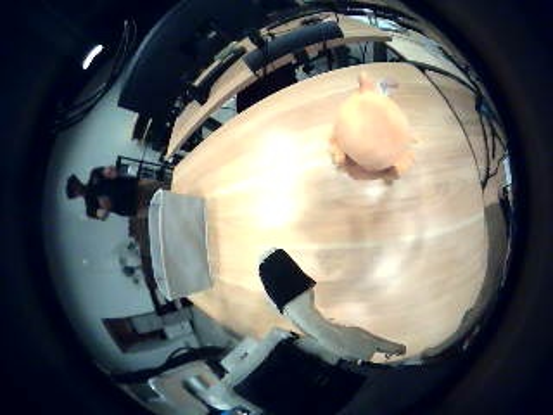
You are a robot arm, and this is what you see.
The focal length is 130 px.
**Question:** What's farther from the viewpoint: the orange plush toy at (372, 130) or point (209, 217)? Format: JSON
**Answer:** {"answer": "point (209, 217)"}

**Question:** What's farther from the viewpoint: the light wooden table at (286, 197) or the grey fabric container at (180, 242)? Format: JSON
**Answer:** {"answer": "grey fabric container"}

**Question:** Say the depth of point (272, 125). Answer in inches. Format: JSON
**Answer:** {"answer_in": 12.2}

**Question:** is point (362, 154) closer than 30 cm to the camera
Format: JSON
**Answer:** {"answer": true}

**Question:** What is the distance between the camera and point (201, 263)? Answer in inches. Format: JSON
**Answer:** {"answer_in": 14.2}

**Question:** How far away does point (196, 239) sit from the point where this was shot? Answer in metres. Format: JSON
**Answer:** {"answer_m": 0.367}

